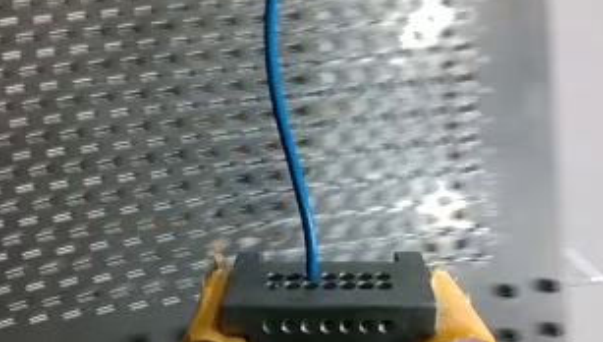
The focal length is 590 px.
the spot at (258, 244) camera distance	14.9 in
camera depth of the spot at (588, 293)	16.3 in
the spot at (543, 154) depth (from camera)	15.6 in
the spot at (236, 197) z distance from camera	14.9 in
